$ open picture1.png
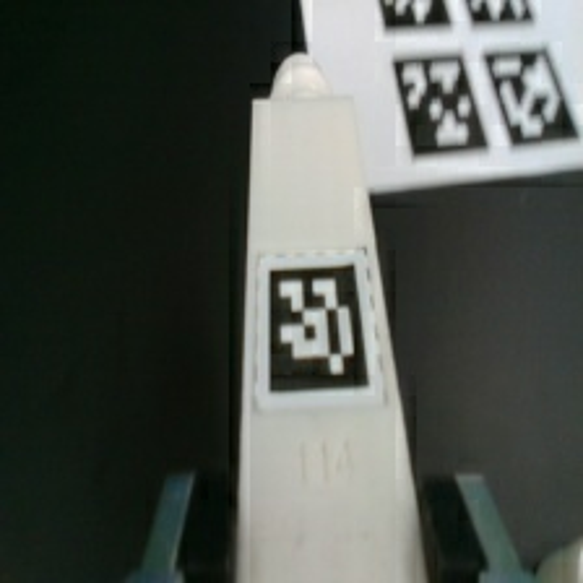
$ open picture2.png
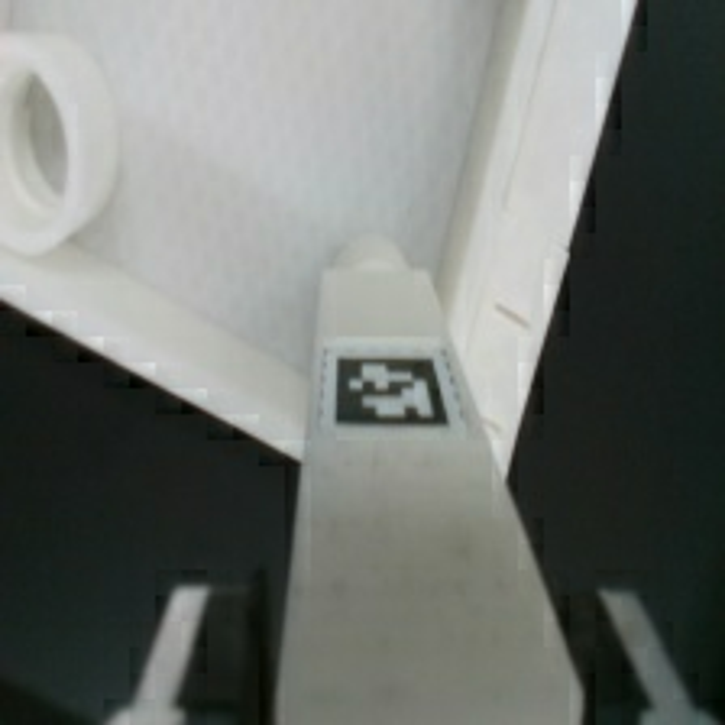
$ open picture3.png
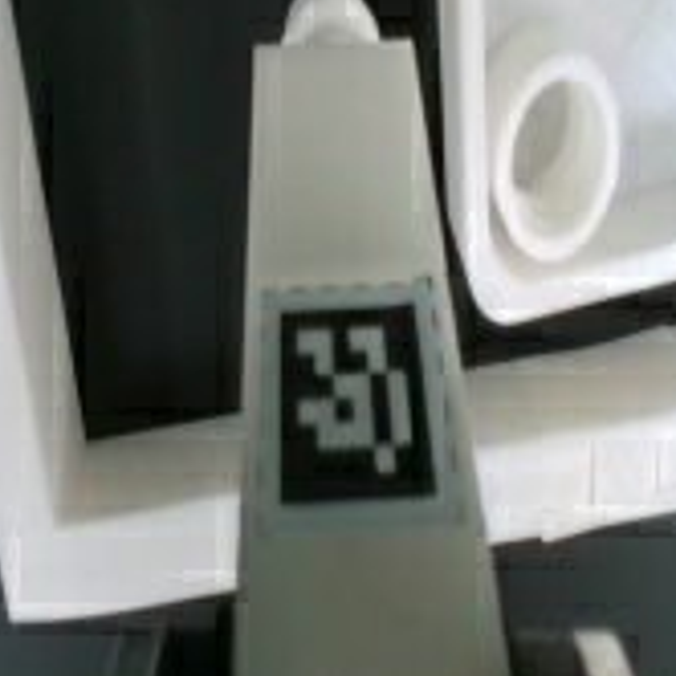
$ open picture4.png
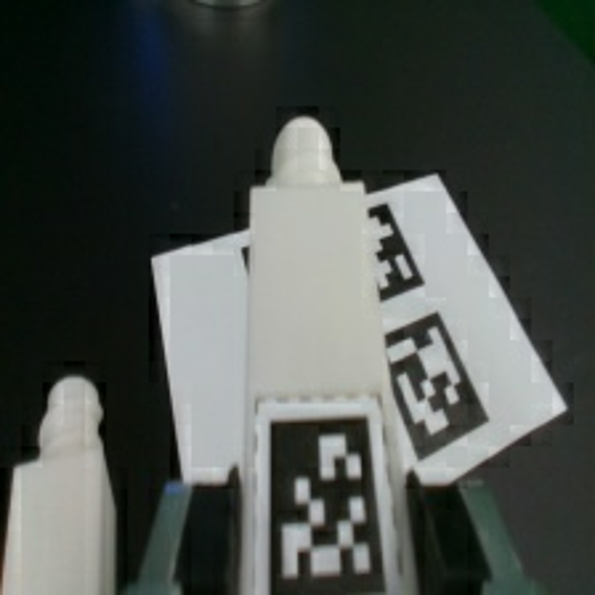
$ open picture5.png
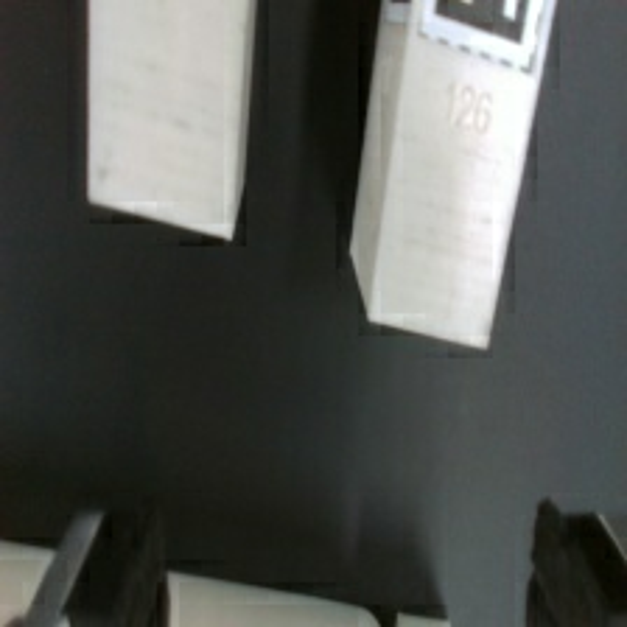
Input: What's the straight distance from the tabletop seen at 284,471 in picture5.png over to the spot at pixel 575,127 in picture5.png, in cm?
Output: 10.8
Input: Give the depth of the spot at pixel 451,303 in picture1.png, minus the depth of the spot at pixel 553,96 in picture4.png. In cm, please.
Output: -19.5
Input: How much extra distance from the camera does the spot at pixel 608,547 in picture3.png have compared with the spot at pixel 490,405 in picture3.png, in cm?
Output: 3.3
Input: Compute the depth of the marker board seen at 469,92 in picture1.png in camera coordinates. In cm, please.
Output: 25.8
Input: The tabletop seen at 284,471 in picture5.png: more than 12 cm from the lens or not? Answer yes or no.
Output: Yes.
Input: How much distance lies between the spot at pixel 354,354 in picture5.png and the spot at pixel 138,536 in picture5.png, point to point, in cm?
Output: 8.0
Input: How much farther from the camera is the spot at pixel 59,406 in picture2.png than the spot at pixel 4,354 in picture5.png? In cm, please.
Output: 5.2
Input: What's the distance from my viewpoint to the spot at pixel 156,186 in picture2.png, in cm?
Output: 17.0
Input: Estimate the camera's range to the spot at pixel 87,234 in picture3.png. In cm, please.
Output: 20.9
